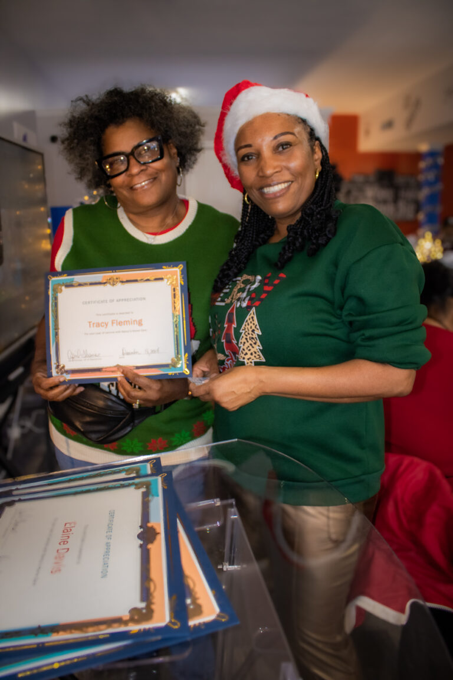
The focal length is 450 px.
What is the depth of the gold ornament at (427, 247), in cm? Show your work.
Edges: (428, 231), (428, 262)
Actual size: about 32.2 cm
Size in pixels = 262 - 231 = 31 px
Depth = focal length * actual size / size in pixels = 450 * 32.2 / 31 = 467.4 cm
